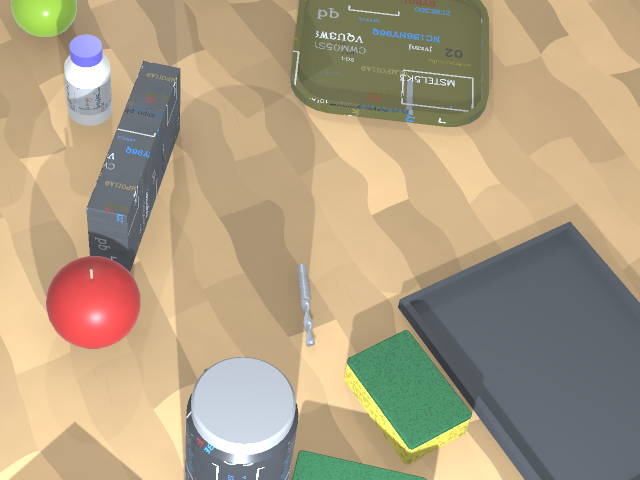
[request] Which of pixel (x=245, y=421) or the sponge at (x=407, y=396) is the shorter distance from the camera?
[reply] Going with pixel (x=245, y=421).
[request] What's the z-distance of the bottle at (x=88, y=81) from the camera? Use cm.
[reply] It's 126.8 centimeters away.
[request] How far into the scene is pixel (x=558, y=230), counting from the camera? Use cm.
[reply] Estimated at 127.4 centimeters.
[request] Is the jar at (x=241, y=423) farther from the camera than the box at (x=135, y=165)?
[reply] no
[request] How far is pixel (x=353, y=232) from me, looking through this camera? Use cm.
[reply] 126.7 centimeters from the camera.
